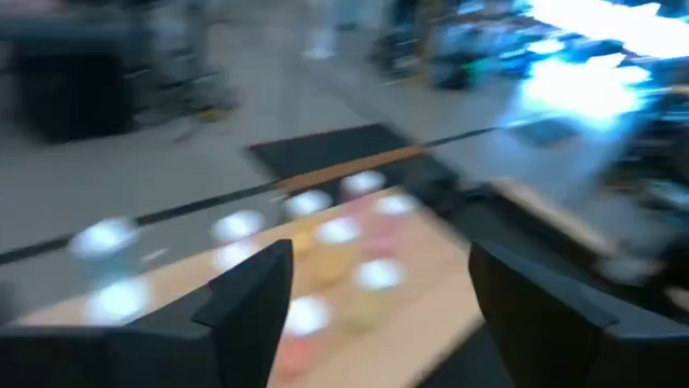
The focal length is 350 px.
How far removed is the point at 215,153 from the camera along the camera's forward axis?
212.1cm

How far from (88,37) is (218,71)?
1.323 metres

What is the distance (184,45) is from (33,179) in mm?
1810

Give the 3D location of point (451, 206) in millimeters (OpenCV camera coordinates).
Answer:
(210, 18, 705)

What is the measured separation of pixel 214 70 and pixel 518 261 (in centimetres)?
328.0

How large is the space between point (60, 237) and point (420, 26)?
3.565 m

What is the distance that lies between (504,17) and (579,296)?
4229 millimetres

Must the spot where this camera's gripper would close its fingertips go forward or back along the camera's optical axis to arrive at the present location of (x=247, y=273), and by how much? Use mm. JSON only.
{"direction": "back", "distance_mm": 28}

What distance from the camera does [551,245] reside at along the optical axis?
689 millimetres

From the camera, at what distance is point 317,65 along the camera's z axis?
364.6cm

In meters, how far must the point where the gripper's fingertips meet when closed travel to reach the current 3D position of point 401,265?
0.245

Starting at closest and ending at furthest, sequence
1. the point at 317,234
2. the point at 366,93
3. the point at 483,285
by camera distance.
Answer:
1. the point at 483,285
2. the point at 317,234
3. the point at 366,93

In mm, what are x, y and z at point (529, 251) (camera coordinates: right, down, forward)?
(344, 102, 657)

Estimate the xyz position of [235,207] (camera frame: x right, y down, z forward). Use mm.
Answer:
(-579, 51, 1799)

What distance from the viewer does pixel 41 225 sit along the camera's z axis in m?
1.453

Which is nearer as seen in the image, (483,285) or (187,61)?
(483,285)

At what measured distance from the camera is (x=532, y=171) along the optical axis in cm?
272.5

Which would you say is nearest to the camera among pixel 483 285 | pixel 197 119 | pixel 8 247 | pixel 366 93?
pixel 483 285

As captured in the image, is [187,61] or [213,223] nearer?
[213,223]

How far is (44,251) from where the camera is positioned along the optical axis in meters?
1.361

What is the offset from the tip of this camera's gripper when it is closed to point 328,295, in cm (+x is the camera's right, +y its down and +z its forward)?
(-2.6, 6.4, 18.6)

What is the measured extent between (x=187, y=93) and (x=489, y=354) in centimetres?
270.6

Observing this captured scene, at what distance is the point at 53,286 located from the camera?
125.8 centimetres

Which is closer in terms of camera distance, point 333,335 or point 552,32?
point 333,335

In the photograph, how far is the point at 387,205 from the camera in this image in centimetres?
42.0

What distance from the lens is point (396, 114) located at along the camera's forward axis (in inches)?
120.67

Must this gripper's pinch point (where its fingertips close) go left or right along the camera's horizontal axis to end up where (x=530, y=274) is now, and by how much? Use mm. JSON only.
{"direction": "right", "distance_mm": 31}
